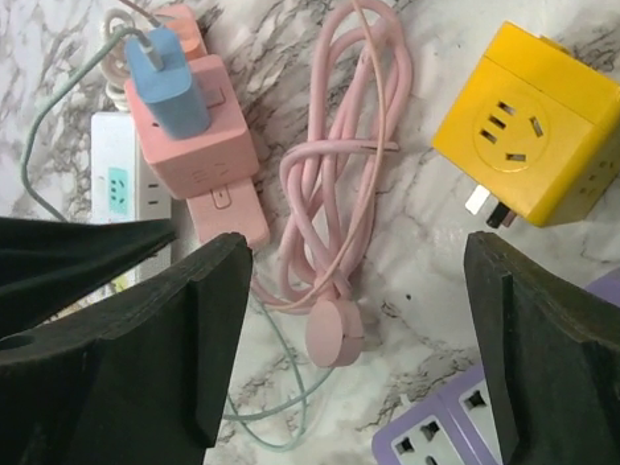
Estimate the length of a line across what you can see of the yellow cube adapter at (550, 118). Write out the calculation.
True span ≈ 5.8 cm
Edge pixels: (500, 201), (584, 64)
Span in the image = √((584 - 500)² + (201 - 64)²) = 161 px
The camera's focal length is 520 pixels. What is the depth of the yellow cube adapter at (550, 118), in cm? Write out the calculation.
Distance from the camera = focal length · true span / span in the image = 520 · 5.8 / 161 = 18.7 cm
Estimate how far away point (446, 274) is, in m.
0.281
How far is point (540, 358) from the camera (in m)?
0.086
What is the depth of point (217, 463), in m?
0.396
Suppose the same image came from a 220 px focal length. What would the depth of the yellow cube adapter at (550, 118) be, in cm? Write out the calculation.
Distance from the camera = focal length · true span / span in the image = 220 · 5.8 / 161 = 7.9 cm
